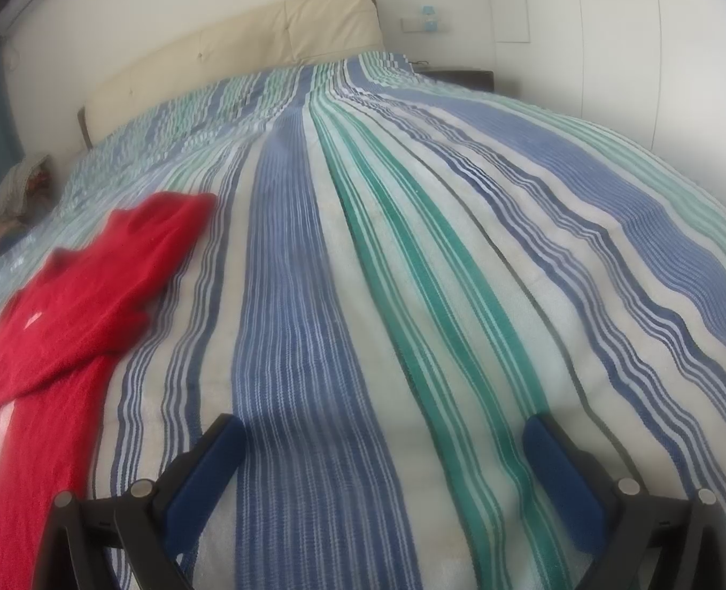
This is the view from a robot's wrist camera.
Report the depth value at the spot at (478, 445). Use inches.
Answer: 3 in
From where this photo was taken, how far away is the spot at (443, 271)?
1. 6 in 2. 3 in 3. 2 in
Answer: 1. 6 in
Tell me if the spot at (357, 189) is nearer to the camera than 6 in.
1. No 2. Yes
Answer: 1. No
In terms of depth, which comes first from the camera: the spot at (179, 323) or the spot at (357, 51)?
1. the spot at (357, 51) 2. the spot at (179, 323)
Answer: 2. the spot at (179, 323)
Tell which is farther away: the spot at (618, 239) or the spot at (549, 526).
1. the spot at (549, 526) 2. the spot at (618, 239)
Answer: 2. the spot at (618, 239)
